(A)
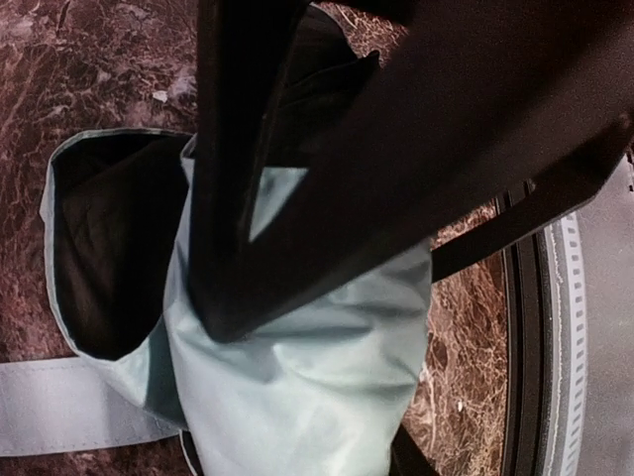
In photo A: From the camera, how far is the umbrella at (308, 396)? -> Approximately 5.2 cm.
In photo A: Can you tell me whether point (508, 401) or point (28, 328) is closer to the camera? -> point (28, 328)
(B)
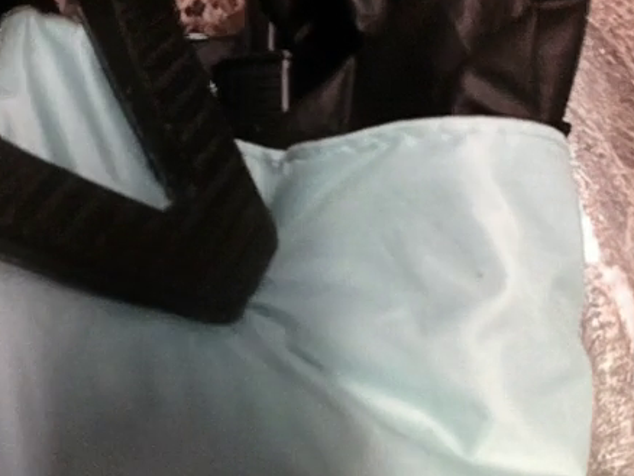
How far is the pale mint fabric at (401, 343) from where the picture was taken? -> That's 6.1 cm.
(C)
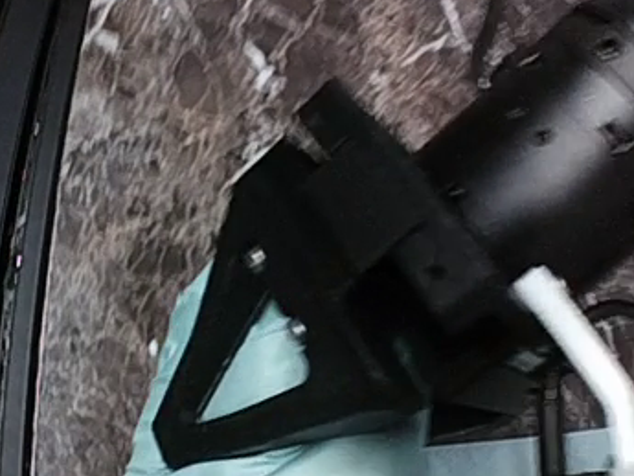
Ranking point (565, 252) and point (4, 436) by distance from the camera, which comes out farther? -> That would be point (4, 436).
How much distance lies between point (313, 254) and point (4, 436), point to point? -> It's about 13.6 cm.
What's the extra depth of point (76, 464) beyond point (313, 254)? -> About 6.0 cm further away.
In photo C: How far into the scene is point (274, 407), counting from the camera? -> Its depth is about 13.4 cm.
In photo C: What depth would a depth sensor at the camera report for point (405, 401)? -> That's 12.3 cm.
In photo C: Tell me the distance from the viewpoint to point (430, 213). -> 11.7 cm from the camera.
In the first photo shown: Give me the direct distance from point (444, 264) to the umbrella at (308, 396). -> I'd say 6.5 cm.
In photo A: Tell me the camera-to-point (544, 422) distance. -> About 16.9 cm from the camera.
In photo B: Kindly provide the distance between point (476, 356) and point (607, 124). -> They're about 7.1 cm apart.
